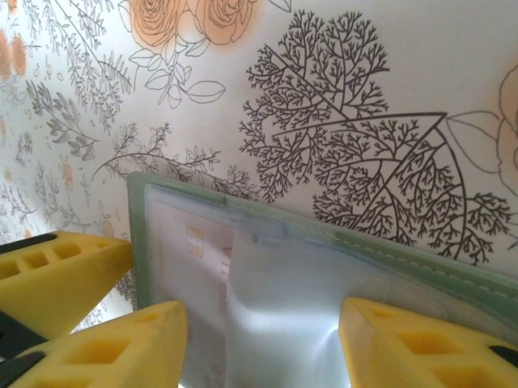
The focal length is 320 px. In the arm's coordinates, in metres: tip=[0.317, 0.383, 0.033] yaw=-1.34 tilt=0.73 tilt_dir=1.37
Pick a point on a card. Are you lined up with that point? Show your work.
Card: pixel (198, 259)
Going straight down, the gripper lands at: (287, 299)
Error right in the picture ≈ -0.042 m
Error up in the picture ≈ 0.006 m
Picture right, in the arm's axes = (cos(yaw), sin(yaw)) = (cos(-1.34), sin(-1.34)) = (0.229, -0.973)
Picture up, in the arm's axes = (-sin(yaw), cos(yaw)) = (0.973, 0.229)
Move = error right * picture right + error up * picture up = -0.042 * (0.229, -0.973) + 0.006 * (0.973, 0.229) = (-0.004, 0.042) m
Goal = tip + move = (0.317, 0.383) + (-0.004, 0.042) = (0.313, 0.425) m
Length of the move = sqrt((-0.004)^2 + 0.042^2) = 0.042 m
Lined up (within 0.02 m)? 0.042 >= 0.02, so no
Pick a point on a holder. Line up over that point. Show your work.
Holder: pixel (142, 242)
Going straight down, the gripper lands at: (287, 299)
Error right in the picture ≈ -0.081 m
Error up in the picture ≈ 0.005 m
Picture right, in the arm's axes = (cos(yaw), sin(yaw)) = (cos(-1.34), sin(-1.34)) = (0.229, -0.973)
Picture up, in the arm's axes = (-sin(yaw), cos(yaw)) = (0.973, 0.229)
Move = error right * picture right + error up * picture up = -0.081 * (0.229, -0.973) + 0.005 * (0.973, 0.229) = (-0.014, 0.080) m
Goal = tip + move = (0.317, 0.383) + (-0.014, 0.080) = (0.303, 0.463) m
Length of the move = sqrt((-0.014)^2 + 0.080^2) = 0.081 m
Lined up to begin with (within 0.02 m)? 0.081 >= 0.02, so no
